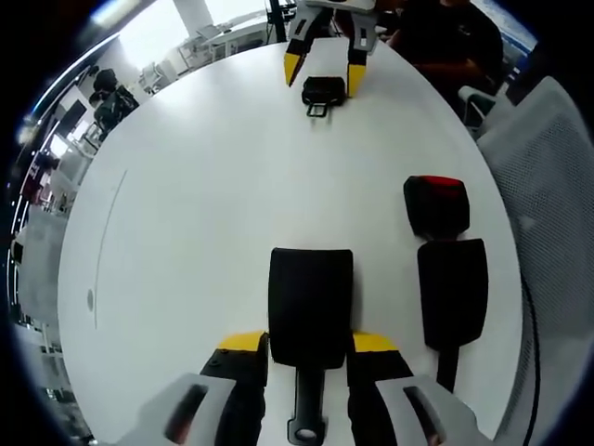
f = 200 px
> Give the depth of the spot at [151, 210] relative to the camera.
about 19.7 centimetres
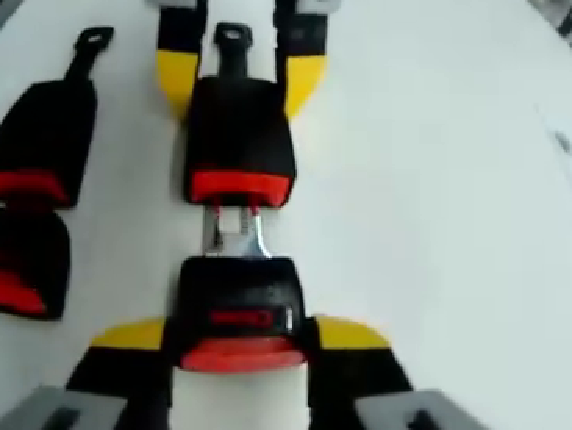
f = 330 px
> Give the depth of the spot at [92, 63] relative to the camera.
about 17.9 centimetres
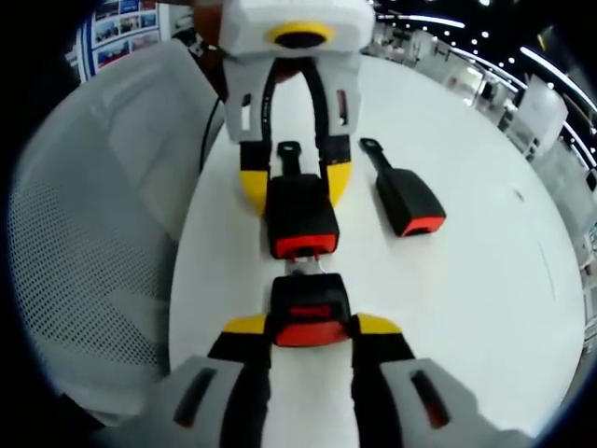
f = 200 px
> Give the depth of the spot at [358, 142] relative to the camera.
about 24.8 centimetres
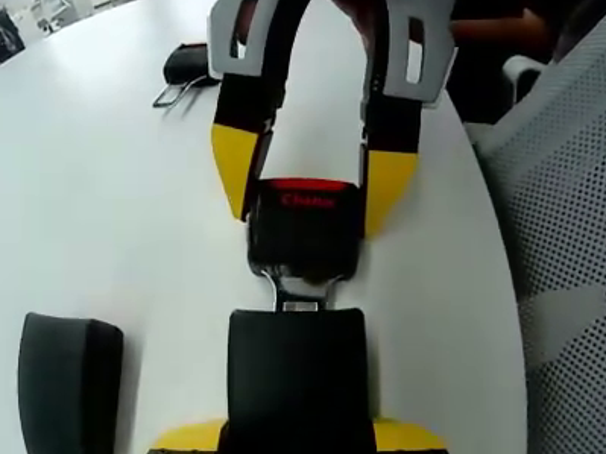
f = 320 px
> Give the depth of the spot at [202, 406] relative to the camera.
about 11.8 centimetres
